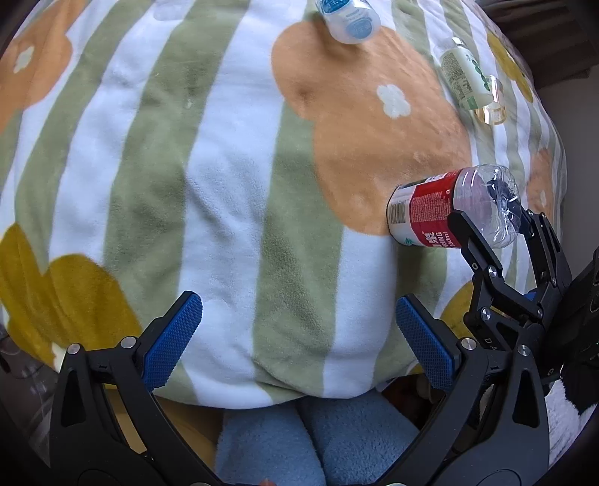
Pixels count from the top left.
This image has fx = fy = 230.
Using depth, how far is the spot at pixel x=328, y=347 from the spot at pixel x=360, y=301?
A) 9.1 cm
B) 5.4 cm
C) 3.2 cm
D) 1.9 cm
Answer: B
How far is the spot at pixel x=360, y=301 from me, looking through this camera?
A) 10.4 cm
B) 2.7 cm
C) 20.5 cm
D) 5.3 cm
Answer: C
Is the camera closer to the spot at pixel x=328, y=347 than to the spot at pixel x=188, y=170?
A) Yes
B) No
Answer: B
